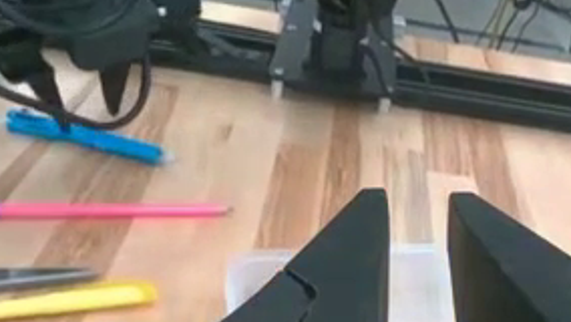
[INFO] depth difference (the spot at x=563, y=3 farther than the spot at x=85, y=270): 116 in.
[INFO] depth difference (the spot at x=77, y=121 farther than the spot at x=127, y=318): 4 in.
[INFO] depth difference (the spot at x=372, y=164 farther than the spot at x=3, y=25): 5 in.
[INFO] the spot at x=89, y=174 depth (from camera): 20 in.
